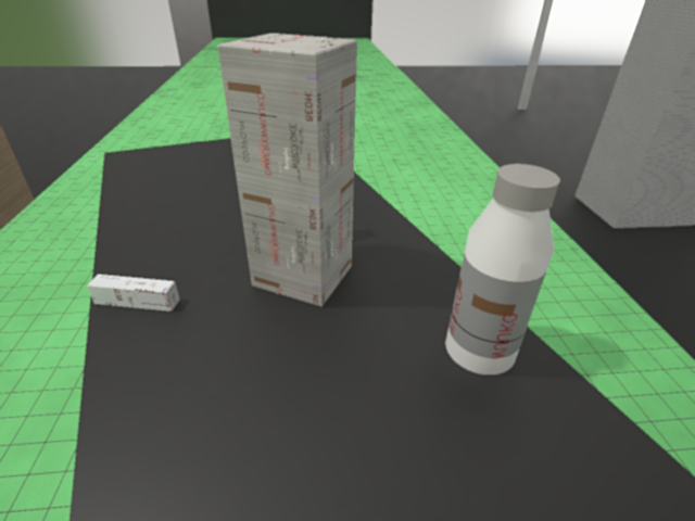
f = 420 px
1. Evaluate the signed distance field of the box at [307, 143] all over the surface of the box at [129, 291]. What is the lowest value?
5 cm
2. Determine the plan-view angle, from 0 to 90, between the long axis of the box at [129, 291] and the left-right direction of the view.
7°
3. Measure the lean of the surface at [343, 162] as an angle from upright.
0°
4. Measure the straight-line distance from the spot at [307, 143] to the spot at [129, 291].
17 cm
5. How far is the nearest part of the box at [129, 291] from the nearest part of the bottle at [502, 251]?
20 cm
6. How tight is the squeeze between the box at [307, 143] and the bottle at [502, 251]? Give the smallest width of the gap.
9 cm
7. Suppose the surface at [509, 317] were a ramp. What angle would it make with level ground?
90°
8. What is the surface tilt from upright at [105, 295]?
0°
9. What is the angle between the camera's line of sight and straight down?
55°
